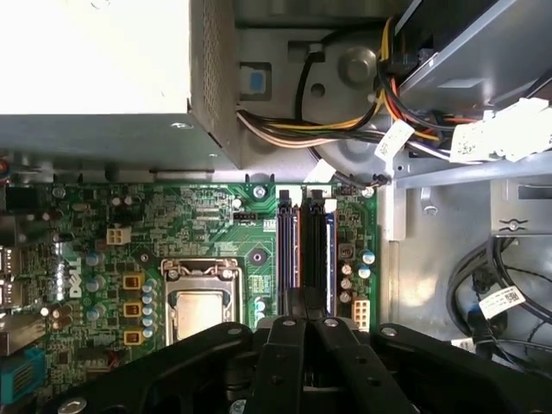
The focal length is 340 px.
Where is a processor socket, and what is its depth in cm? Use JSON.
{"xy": [203, 295], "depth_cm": 22.3}
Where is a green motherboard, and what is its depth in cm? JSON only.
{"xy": [108, 254], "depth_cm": 22.5}
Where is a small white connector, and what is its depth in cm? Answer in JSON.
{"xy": [117, 236], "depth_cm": 21.4}
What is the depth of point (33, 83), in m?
0.083
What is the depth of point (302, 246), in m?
0.215
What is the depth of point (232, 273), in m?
0.226
